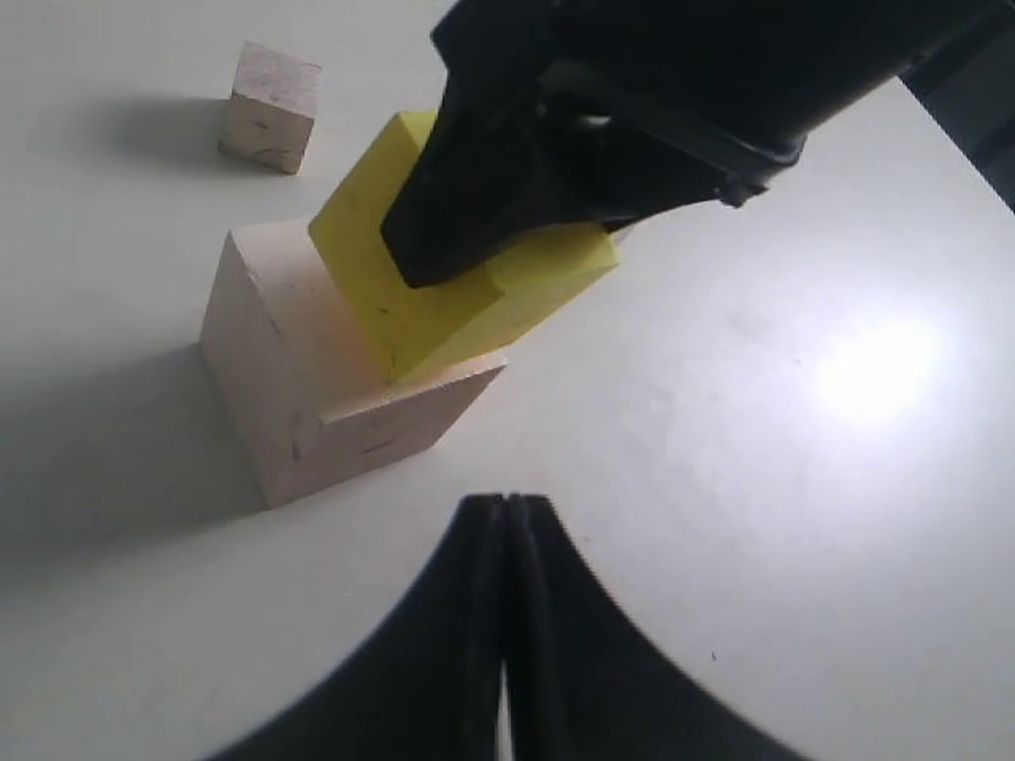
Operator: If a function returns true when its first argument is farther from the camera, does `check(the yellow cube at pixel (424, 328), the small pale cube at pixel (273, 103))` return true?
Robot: no
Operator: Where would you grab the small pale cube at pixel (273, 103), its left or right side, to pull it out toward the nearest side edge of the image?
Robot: left
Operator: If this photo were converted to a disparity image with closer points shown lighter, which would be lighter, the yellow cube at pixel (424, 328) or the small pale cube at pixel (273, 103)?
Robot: the yellow cube
